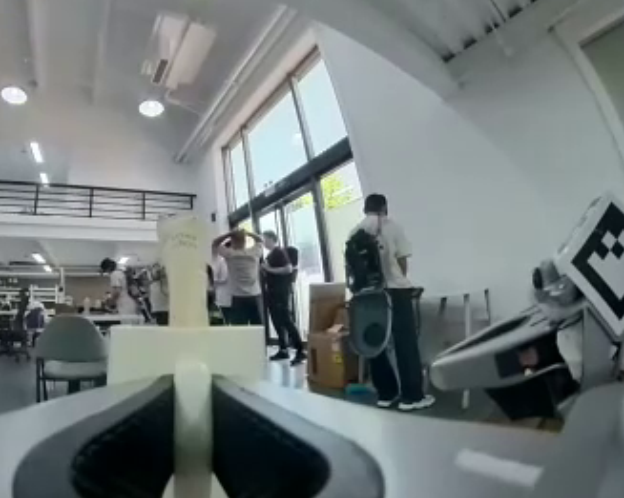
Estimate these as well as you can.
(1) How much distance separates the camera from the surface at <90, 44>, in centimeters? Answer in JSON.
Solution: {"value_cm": 395.6}
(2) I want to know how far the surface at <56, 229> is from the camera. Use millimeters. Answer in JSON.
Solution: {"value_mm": 4343}
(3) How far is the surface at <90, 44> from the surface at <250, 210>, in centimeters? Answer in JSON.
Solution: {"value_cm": 497.8}
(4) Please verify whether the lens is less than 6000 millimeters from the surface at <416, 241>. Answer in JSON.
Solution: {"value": true}
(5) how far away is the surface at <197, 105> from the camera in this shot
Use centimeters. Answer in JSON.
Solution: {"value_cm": 570.2}
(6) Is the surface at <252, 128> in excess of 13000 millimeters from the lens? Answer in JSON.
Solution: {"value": false}
